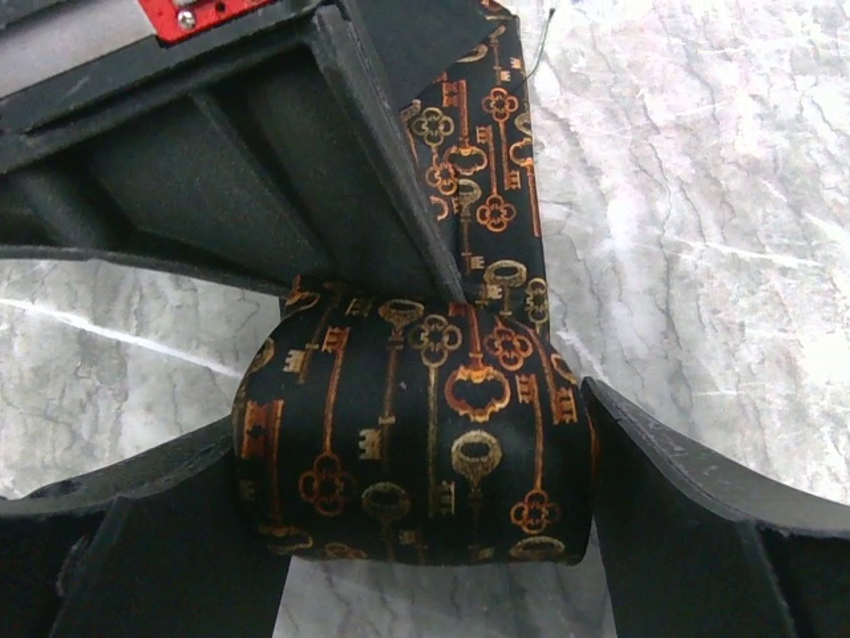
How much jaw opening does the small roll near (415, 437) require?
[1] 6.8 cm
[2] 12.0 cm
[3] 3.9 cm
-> 1
